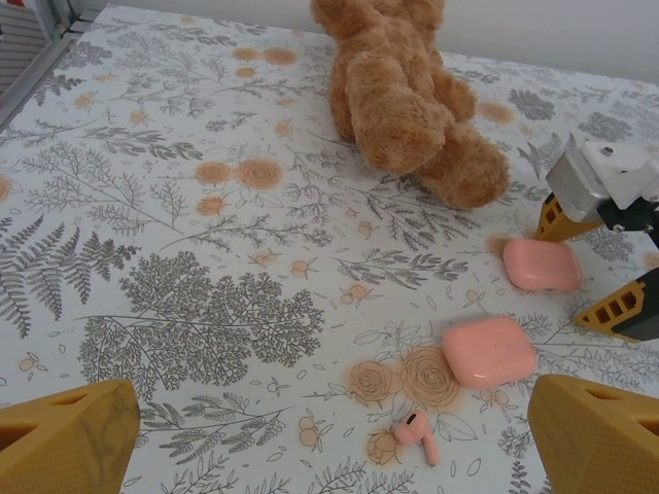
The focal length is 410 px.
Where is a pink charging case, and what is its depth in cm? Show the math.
Location: (490, 354)
Edges: (480, 321), (498, 385)
Apparent size = sqrt((498 - 480)^2 + (385 - 321)^2) = 66 px
True size: about 4.2 cm
Depth = focal length * true size / apparent size = 410 * 4.2 / 66 = 26.1 cm
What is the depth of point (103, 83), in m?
0.415
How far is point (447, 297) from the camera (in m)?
0.310
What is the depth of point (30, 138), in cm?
35.6
